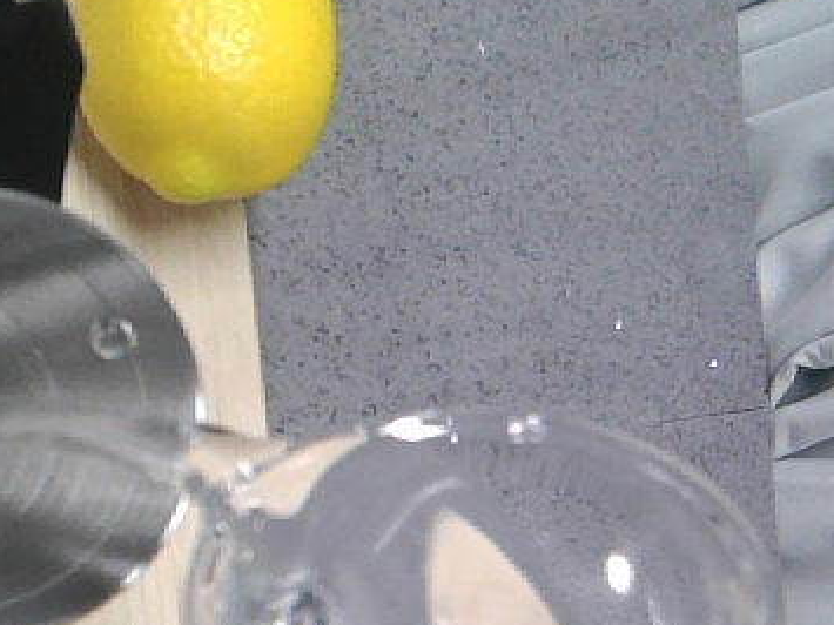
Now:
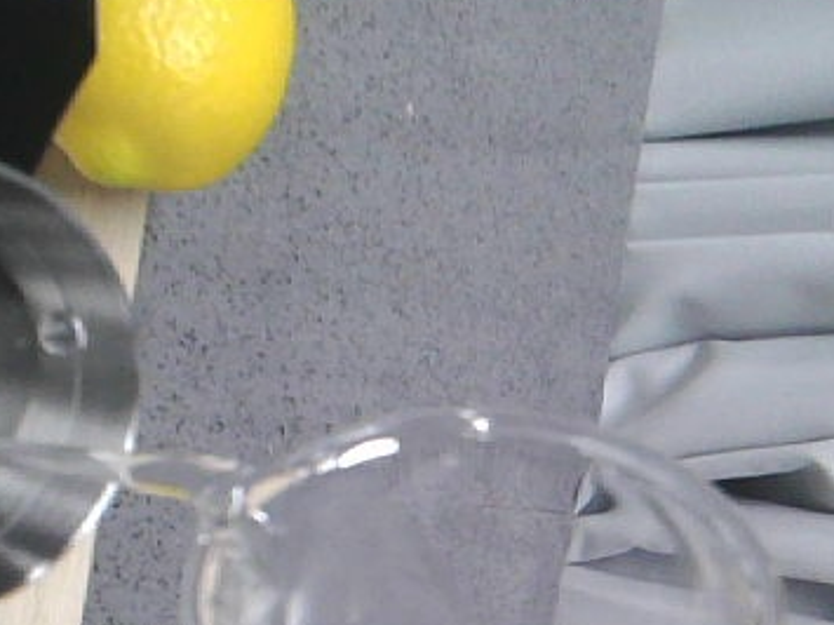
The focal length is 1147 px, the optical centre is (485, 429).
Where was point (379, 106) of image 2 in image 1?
[449, 56]
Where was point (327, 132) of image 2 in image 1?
[404, 96]
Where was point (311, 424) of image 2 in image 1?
[461, 385]
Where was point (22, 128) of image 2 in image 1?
[31, 152]
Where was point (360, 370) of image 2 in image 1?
[498, 320]
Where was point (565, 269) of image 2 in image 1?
[685, 164]
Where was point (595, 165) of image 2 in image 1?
[691, 49]
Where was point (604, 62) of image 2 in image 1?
out of view
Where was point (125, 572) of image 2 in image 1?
hidden
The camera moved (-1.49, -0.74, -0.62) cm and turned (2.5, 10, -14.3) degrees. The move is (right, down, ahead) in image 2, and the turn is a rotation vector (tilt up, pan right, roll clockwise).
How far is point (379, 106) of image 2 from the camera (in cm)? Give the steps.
Same point in image 1: (449, 56)
Lens distortion: small
Corrected for the turn = (449, 56) rotated by (-2.5, -10, 14.3) degrees = (338, 83)
Disparity in x = 338 - 379 = -41 px
Pixels from centre = 338 - 485 = -147 px
Depth = (focal length * move right - pixels from centre * move ahead) / disparity = (1147 * (-1.49) - (-147) * (-0.62)) / (-41) = (-1709.03 - 91.14) / (-41) = -1800.17 / (-41) = 43.9 cm
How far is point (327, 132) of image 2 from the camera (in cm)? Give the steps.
Same point in image 1: (404, 96)
Lens distortion: small
Corrected for the turn = (404, 96) rotated by (-2.5, -10, 14.3) degrees = (283, 108)
Disparity in x = 283 - 327 = -44 px
Pixels from centre = 283 - 485 = -202 px
Depth = (focal length * move right - pixels from centre * move ahead) / disparity = (1147 * (-1.49) - (-202) * (-0.62)) / (-44) = (-1709.03 - 125.24) / (-44) = -1834.27 / (-44) = 41.7 cm
